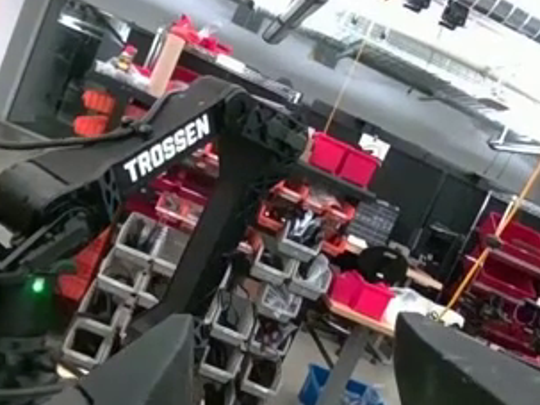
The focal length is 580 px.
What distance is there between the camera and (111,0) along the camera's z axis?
507.1 cm

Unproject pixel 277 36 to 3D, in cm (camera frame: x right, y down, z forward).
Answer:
(5.2, -145.3, 519.4)

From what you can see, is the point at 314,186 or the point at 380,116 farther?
the point at 380,116

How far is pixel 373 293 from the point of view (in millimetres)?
2321

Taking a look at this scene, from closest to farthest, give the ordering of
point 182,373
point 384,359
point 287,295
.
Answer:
1. point 182,373
2. point 287,295
3. point 384,359

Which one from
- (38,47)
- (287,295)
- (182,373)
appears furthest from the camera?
(38,47)

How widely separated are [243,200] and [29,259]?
23.8 centimetres

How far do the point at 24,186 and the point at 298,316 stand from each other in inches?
77.94

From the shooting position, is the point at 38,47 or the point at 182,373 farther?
the point at 38,47

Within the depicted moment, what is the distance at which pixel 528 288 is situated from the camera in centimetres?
471.4

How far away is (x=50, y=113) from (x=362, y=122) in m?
2.761

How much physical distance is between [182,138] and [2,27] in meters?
5.134

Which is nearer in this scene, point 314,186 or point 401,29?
point 314,186

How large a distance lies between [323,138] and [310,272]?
0.519 meters

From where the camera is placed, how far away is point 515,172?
17.131ft

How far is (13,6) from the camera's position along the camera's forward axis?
4.897 m

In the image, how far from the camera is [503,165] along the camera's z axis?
522.8 cm

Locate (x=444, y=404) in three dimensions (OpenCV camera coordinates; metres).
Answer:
(0.026, 0.030, 0.085)

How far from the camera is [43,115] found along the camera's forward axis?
16.498ft

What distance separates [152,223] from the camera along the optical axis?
2.229 meters

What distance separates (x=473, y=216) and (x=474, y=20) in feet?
5.231

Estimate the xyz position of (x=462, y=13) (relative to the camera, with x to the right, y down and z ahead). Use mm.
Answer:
(1547, -1521, 4853)

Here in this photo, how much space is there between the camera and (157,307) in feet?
1.931
